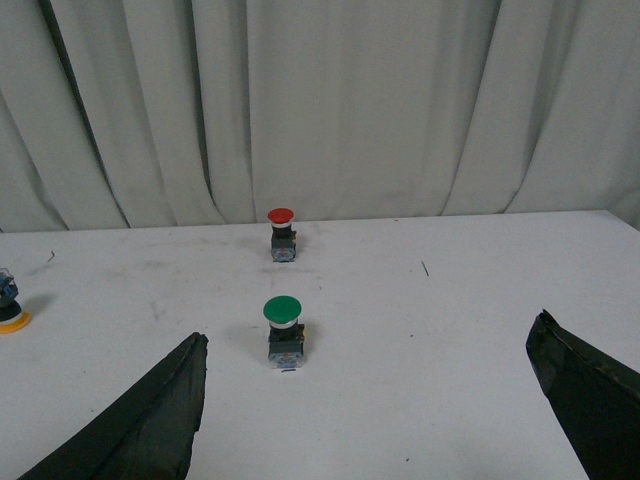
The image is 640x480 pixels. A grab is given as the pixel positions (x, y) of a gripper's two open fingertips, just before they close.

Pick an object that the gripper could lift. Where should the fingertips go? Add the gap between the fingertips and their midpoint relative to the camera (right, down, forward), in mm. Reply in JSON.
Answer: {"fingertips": [[262, 233], [300, 230]], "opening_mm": 57, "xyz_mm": [-59, -19, 593]}

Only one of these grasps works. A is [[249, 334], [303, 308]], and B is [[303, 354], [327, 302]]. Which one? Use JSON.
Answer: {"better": "A", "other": "slips"}

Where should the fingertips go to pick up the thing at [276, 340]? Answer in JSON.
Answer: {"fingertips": [[256, 330], [312, 328]]}

